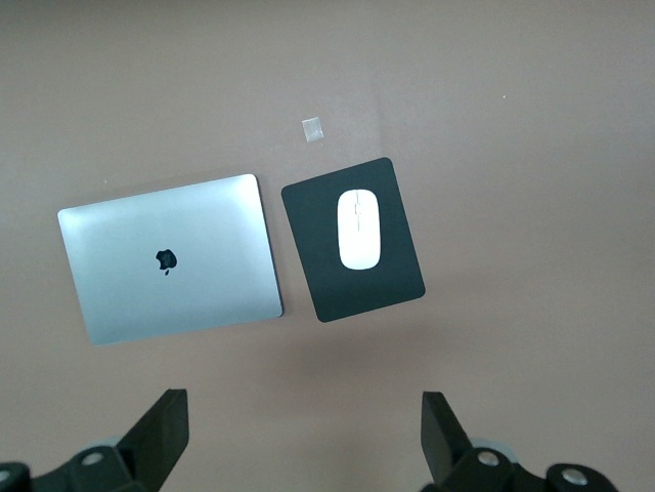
Question: Find a mouse. Give the pixel, then the depth in mm. Don't guess: give n/a if it isn't shown.
Answer: (357, 229), 565 millimeters

